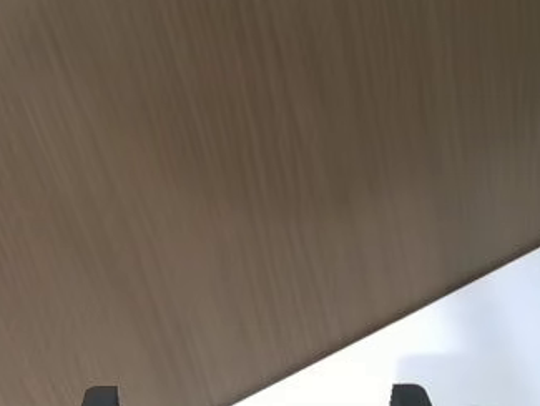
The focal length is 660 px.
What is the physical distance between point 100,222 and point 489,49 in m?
0.288

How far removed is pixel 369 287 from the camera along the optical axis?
1.525ft

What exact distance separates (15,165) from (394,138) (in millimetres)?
242

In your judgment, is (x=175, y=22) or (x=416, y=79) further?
(x=416, y=79)

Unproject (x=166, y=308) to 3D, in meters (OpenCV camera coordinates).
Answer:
(-0.063, 0.065, 0.393)

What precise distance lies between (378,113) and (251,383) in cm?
19.6

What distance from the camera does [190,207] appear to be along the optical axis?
387 millimetres

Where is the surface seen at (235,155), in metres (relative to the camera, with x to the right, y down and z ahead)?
(-0.021, -0.027, 0.394)

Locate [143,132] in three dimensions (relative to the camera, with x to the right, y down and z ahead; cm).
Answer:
(-7.0, -3.8, 36.4)

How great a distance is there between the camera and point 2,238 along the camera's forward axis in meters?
0.339

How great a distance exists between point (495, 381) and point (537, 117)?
0.691 feet

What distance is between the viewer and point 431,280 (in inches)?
19.34

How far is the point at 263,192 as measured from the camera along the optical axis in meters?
0.408

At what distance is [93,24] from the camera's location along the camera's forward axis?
0.340m

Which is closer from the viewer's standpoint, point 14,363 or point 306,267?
point 14,363

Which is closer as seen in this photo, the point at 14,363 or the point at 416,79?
the point at 14,363

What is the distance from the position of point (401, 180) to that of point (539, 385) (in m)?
0.158

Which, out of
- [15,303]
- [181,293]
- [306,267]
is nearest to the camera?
[15,303]

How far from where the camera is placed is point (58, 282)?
35.8cm

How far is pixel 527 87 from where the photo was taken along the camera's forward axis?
491mm

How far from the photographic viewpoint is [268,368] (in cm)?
43.9

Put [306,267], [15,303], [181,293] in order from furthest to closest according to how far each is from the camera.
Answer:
1. [306,267]
2. [181,293]
3. [15,303]

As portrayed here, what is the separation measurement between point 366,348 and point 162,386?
146 millimetres
